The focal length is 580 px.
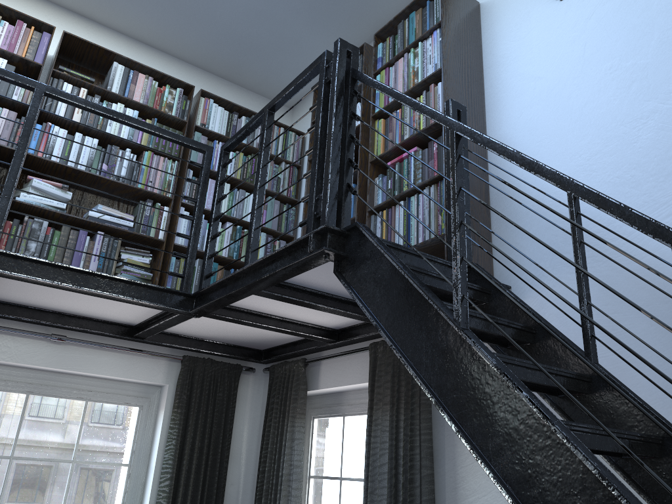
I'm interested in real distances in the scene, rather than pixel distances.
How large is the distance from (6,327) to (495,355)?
2685 millimetres

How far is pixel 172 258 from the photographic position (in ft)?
11.6

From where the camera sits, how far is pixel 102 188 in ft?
11.6

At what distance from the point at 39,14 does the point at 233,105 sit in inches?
53.4

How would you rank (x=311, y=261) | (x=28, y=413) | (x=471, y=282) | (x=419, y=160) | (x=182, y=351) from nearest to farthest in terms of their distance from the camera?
(x=419, y=160)
(x=311, y=261)
(x=471, y=282)
(x=28, y=413)
(x=182, y=351)

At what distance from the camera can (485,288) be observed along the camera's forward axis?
2139 millimetres

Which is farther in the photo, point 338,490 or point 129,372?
point 129,372

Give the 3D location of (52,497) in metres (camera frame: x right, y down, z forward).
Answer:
(-1.55, 1.47, 3.18)

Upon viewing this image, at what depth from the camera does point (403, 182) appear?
9.36 feet

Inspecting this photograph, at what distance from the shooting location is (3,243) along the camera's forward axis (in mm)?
3024

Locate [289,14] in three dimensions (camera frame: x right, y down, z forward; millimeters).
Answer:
(-310, -1412, 3839)

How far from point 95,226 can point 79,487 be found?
147 centimetres

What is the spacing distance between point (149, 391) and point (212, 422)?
45 cm

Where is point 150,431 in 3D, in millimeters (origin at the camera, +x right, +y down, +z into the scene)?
(-1135, 1241, 3559)

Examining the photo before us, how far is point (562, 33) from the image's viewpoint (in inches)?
103

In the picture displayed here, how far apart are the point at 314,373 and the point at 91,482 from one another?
1395 millimetres

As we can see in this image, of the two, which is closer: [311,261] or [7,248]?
[311,261]

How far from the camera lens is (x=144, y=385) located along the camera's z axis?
11.9ft

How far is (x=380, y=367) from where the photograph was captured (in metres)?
2.84

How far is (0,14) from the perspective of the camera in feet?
11.3

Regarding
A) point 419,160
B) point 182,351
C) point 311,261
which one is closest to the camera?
point 419,160

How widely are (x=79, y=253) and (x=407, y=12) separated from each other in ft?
7.45

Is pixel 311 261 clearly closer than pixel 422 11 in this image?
Yes
